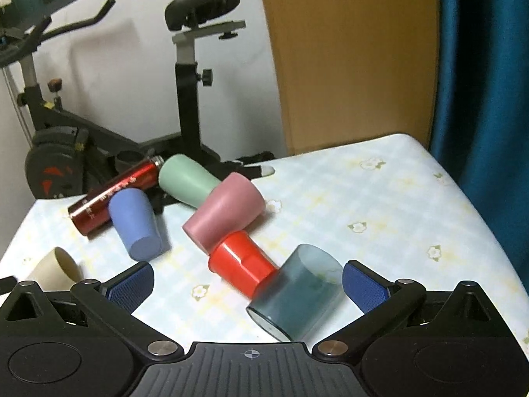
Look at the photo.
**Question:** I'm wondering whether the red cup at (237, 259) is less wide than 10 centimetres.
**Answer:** yes

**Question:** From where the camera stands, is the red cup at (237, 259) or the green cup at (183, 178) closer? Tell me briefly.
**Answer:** The red cup is closer to the camera.

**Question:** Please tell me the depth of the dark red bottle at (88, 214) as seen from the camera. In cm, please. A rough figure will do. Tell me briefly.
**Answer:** Depth: 43 centimetres.

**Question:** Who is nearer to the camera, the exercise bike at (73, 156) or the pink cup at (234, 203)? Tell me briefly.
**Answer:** Going with the pink cup.

